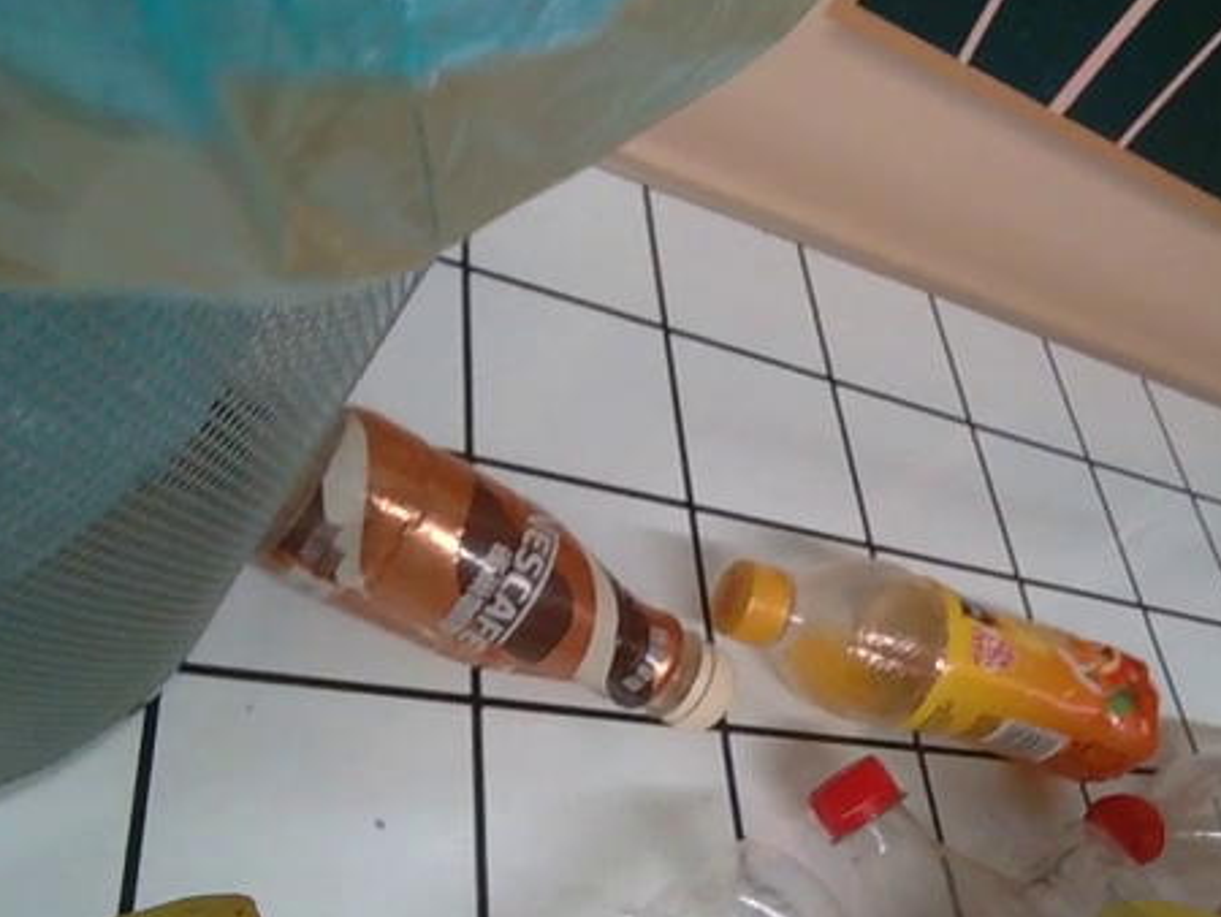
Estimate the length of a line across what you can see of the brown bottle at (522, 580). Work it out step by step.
Actual size ≈ 5.1 cm
Endpoints: (476, 663), (556, 521)
Apparent size = √((556 − 476)² + (663 − 521)²) = 163 px
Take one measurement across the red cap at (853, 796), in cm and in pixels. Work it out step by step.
Actual size ≈ 3.1 cm
Endpoints: (819, 820), (889, 773)
Apparent size = √((889 − 819)² + (820 − 773)²) = 84 px
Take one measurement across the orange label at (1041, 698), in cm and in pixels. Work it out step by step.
Actual size ≈ 5.5 cm
Endpoints: (1022, 759), (1062, 632)
Apparent size = √((1062 − 1022)² + (759 − 632)²) = 133 px
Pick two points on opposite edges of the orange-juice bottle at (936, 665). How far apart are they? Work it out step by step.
Actual size ≈ 5.4 cm
Endpoints: (914, 728), (961, 597)
Apparent size = √((961 − 914)² + (728 − 597)²) = 139 px
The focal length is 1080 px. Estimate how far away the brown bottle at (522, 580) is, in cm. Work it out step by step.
Distance = focal length × actual size / apparent size = 1080 × 5.1 / 163 = 33.8 cm
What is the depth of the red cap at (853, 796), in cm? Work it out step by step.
Distance = focal length × actual size / apparent size = 1080 × 3.1 / 84 = 39.9 cm
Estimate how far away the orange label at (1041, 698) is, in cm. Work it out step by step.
Distance = focal length × actual size / apparent size = 1080 × 5.5 / 133 = 44.7 cm
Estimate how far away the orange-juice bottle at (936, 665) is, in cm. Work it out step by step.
Distance = focal length × actual size / apparent size = 1080 × 5.4 / 139 = 42.0 cm
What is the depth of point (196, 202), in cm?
7.9
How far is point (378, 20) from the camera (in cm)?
7.3
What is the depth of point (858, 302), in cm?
60.6
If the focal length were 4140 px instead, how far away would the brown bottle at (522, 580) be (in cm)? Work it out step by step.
Distance = focal length × actual size / apparent size = 4140 × 5.1 / 163 = 129.5 cm
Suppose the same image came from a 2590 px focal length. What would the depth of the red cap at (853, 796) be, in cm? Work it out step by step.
Distance = focal length × actual size / apparent size = 2590 × 3.1 / 84 = 95.6 cm
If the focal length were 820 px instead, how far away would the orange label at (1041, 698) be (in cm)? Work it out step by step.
Distance = focal length × actual size / apparent size = 820 × 5.5 / 133 = 33.9 cm
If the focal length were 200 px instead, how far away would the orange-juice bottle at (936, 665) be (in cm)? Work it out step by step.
Distance = focal length × actual size / apparent size = 200 × 5.4 / 139 = 7.8 cm
